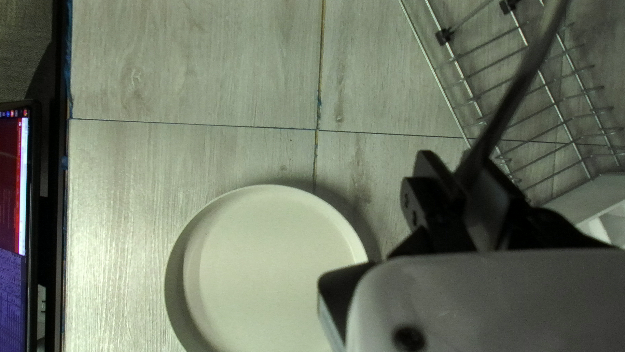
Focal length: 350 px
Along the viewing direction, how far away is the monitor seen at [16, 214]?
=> About 43.3 centimeters.
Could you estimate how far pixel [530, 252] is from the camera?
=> About 8.4 centimeters.
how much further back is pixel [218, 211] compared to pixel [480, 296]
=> About 36.4 centimeters.
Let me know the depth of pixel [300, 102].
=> About 44.1 centimeters.
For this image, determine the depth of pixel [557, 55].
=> About 44.3 centimeters.
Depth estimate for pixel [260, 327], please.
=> About 44.7 centimeters.
